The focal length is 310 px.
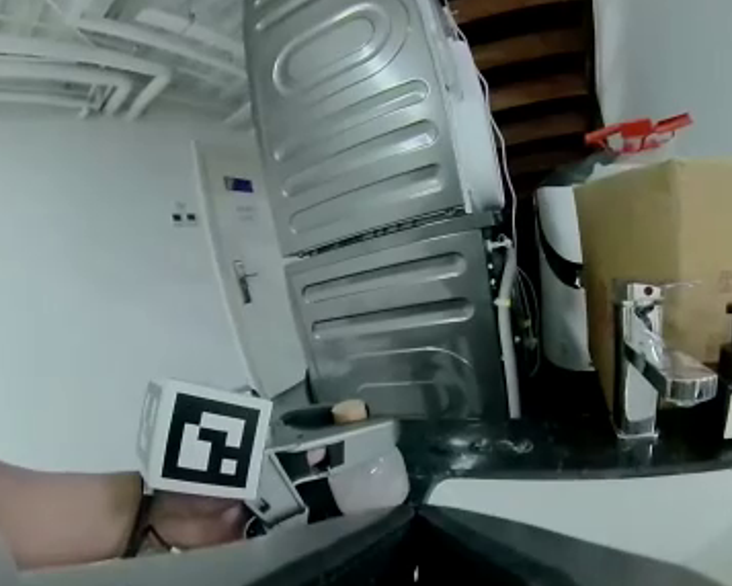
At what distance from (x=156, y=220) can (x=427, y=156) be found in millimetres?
2017

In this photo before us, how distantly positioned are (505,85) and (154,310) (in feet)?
8.207

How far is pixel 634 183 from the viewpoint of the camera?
0.300 metres

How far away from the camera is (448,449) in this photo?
0.327 m

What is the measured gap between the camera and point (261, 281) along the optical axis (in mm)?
2562

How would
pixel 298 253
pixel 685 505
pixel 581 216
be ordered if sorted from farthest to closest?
pixel 298 253 > pixel 581 216 > pixel 685 505

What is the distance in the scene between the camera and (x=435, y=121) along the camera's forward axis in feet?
1.921

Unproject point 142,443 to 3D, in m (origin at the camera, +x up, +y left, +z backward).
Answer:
(-0.089, 0.147, -0.166)

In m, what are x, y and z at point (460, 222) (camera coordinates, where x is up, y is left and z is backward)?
(0.143, -0.181, -0.592)

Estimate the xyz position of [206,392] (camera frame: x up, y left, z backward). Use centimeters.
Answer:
(-5.5, 9.5, -16.8)

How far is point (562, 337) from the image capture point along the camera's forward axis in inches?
42.42

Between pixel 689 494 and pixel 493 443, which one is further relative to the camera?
pixel 493 443

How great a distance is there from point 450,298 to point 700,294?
442 mm

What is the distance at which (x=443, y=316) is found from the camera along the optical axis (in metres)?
0.635

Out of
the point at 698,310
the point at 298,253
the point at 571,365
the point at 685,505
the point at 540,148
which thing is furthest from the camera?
the point at 540,148

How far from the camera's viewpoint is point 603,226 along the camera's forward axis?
0.443 m

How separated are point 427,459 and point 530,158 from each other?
2254 millimetres

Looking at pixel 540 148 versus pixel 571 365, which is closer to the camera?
pixel 571 365

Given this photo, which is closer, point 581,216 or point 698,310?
point 698,310

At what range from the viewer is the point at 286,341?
2.667 m

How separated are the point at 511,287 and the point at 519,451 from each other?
1.286 ft

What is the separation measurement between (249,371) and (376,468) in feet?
7.546

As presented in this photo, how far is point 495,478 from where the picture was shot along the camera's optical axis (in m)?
0.259
